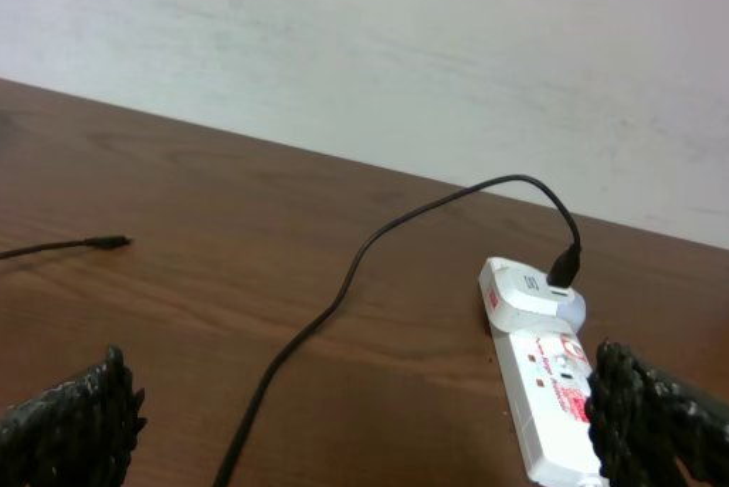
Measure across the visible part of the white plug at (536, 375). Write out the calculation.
Actual size ~ 6.1 cm
Edges: (505, 383), (588, 363)
Size in pixels = sqrt((588 - 505)**2 + (383 - 363)**2) = 85 px
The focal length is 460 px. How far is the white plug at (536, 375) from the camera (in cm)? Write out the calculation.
Distance from the camera = focal length * actual size / size in pixels = 460 * 6.1 / 85 = 33.0 cm
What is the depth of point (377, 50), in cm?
54.6
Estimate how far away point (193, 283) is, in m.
0.361
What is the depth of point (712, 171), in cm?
58.5
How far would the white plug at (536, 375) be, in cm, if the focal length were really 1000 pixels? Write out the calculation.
Distance from the camera = focal length * actual size / size in pixels = 1000 * 6.1 / 85 = 71.8 cm
